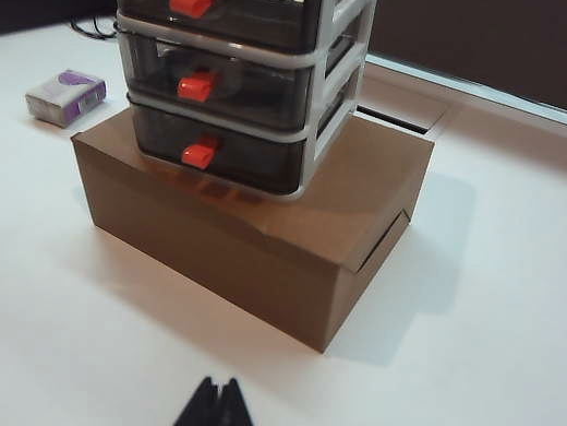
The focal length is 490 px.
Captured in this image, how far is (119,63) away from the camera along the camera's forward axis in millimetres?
669

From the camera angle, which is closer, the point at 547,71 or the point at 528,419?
the point at 528,419

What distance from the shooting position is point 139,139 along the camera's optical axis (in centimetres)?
34.9

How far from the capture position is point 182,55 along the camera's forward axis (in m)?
0.297

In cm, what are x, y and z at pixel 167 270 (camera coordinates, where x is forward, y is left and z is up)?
(40.3, 9.5, -4.7)

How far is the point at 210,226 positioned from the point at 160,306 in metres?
0.081

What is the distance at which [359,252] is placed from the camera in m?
0.333

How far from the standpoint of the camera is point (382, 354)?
14.19 inches

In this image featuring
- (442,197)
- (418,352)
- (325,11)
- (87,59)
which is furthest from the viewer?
(87,59)

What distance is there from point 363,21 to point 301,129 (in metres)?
0.131

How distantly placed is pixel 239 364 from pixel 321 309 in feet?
0.231

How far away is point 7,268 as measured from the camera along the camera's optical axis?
0.393 metres

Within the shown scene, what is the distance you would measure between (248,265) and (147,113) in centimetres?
12.4

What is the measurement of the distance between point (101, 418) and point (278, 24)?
25.7 centimetres

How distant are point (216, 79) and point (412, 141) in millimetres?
182

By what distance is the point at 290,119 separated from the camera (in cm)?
30.0

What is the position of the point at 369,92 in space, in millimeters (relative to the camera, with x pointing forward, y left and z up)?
(657, -113, 159)

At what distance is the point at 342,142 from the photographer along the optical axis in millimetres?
399

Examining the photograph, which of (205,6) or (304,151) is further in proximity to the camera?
(304,151)

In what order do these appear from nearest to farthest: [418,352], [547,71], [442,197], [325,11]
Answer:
1. [325,11]
2. [418,352]
3. [442,197]
4. [547,71]

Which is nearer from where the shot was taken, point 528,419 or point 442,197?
point 528,419

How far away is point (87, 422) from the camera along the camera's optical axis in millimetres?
306

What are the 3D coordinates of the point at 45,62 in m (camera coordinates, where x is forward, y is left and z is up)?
(0.657, 0.320, 0.201)
